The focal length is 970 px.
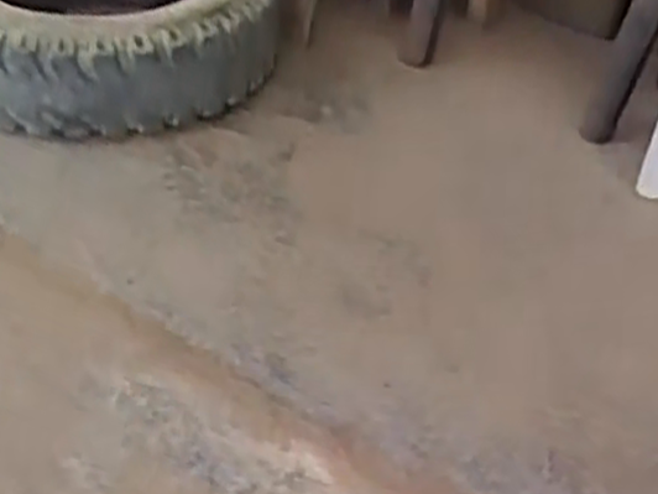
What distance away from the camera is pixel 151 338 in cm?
98.5

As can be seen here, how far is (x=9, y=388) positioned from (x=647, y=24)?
3.580ft

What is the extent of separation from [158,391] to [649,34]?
97.3 centimetres

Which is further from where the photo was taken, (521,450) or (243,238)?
(243,238)

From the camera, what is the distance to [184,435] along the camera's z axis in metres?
0.913

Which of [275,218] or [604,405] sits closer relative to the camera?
[604,405]

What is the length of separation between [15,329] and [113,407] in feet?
0.465

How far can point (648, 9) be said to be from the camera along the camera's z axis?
147.6 centimetres

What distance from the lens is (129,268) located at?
1.075m

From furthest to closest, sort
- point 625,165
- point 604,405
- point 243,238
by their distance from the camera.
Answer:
point 625,165 > point 243,238 > point 604,405

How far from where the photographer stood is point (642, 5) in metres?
1.483

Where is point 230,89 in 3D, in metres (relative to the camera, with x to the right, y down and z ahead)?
(-0.137, -0.215, 1.353)

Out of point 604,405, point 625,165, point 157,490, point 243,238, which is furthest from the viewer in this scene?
point 625,165

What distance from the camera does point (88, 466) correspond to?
0.836 meters

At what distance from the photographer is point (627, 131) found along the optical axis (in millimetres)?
1596

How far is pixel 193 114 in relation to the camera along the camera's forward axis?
4.325 feet

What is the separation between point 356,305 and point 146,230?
10.74 inches

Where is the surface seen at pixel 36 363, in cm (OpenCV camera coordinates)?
(-29.2, 11.5, 93.9)

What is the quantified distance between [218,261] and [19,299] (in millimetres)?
231

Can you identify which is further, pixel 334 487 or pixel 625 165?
pixel 625 165

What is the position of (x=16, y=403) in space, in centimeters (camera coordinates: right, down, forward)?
(-30.4, 15.1, 91.2)

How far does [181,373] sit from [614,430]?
0.426 meters

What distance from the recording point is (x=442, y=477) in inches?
34.82
